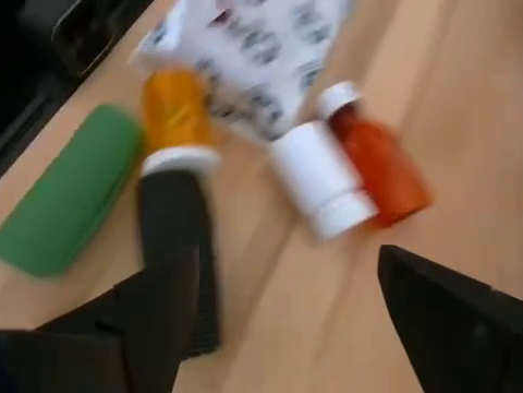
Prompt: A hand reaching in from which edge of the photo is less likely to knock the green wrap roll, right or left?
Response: Right

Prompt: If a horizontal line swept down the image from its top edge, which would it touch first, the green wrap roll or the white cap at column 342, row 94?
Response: The white cap

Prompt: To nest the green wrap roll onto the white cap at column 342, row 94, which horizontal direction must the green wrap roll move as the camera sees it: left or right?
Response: Right

